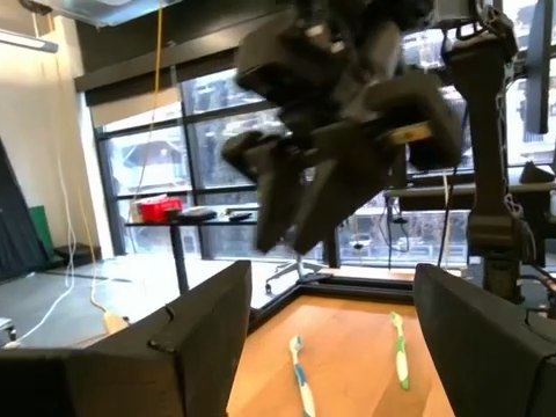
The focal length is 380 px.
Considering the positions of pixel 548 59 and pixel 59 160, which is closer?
pixel 548 59

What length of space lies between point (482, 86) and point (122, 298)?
3639 millimetres

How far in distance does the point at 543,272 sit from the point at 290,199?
552mm

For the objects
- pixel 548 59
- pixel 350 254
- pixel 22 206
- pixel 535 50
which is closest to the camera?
pixel 548 59

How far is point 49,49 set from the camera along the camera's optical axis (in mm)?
4445

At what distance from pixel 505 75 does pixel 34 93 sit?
5.17 metres

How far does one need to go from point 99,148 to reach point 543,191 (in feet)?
16.19

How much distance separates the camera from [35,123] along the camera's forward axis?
447.0 centimetres

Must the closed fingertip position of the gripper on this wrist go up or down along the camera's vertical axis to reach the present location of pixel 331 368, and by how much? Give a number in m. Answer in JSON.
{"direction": "down", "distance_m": 0.191}

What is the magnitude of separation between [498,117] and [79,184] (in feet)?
16.70

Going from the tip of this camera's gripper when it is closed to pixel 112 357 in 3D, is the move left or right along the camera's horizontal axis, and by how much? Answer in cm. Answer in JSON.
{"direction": "left", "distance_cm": 3.4}

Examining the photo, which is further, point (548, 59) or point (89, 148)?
point (89, 148)

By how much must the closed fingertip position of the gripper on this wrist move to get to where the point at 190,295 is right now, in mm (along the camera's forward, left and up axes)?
(-28, 35, 1)

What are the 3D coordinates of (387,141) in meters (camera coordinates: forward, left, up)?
(0.222, -0.066, 0.040)

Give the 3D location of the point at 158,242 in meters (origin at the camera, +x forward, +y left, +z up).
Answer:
(4.557, 1.424, -0.410)

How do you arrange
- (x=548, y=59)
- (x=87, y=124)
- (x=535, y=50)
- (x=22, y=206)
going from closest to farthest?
(x=548, y=59) < (x=535, y=50) < (x=22, y=206) < (x=87, y=124)

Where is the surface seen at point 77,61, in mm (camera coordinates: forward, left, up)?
(4522, 2355, 1723)

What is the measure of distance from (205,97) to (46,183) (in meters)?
2.24

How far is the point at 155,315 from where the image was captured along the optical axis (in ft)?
0.23

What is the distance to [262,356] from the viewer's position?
0.54m

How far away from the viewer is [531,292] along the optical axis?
56.9 cm

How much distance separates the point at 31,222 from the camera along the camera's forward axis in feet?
14.49

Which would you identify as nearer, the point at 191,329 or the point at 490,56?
the point at 191,329

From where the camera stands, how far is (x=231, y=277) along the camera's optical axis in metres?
0.09

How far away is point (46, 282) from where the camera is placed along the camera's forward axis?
440.3cm

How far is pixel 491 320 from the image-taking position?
0.225 ft

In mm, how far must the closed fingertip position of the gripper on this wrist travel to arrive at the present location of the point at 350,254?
2491
